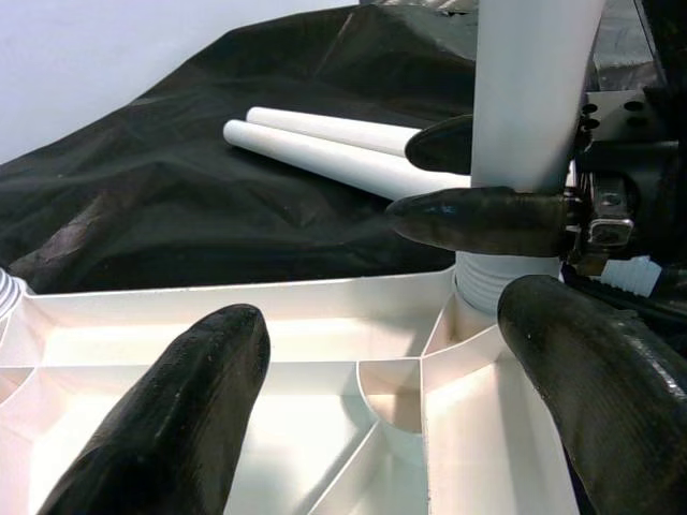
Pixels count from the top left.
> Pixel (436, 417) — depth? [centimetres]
18.4 cm
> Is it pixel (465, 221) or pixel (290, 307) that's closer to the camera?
pixel (465, 221)
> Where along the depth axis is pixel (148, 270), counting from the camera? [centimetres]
27.6 cm
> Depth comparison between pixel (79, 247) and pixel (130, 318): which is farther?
pixel (79, 247)
